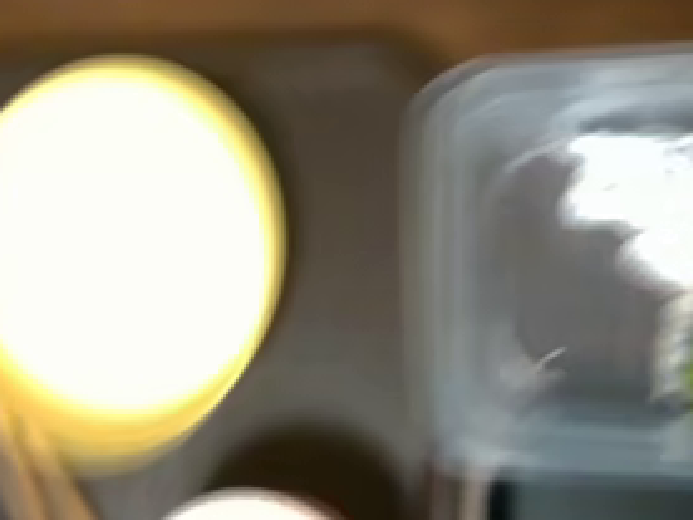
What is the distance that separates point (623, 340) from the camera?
0.348 m

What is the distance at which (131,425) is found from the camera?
1.314ft

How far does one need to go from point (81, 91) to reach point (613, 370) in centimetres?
28.1

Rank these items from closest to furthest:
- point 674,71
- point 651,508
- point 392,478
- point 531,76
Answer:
point 531,76 → point 674,71 → point 651,508 → point 392,478

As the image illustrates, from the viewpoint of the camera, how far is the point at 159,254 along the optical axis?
1.319 ft

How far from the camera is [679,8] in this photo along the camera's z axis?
35.1 cm

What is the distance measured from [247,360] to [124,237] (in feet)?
0.291

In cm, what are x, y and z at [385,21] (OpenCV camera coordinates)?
(1.8, -11.4, 38.2)

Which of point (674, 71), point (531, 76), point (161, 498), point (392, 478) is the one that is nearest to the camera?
point (531, 76)

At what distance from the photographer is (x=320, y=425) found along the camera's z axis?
0.383 metres

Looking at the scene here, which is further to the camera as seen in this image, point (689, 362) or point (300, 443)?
point (300, 443)

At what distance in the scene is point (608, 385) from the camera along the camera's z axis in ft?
1.147

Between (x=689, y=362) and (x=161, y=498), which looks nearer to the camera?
(x=689, y=362)

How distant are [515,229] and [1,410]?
0.888 feet

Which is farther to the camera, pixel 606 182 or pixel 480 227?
pixel 480 227

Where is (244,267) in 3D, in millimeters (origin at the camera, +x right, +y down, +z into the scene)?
(-48, 3, 387)

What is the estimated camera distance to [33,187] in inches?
16.41

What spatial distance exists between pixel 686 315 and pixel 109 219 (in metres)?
0.271

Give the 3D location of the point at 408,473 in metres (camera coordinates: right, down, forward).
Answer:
(0.027, 0.094, 0.373)

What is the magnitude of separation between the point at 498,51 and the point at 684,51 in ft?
0.262

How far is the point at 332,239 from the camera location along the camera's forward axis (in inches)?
15.12

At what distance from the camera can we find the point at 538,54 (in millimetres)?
364

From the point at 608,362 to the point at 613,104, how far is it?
108 millimetres
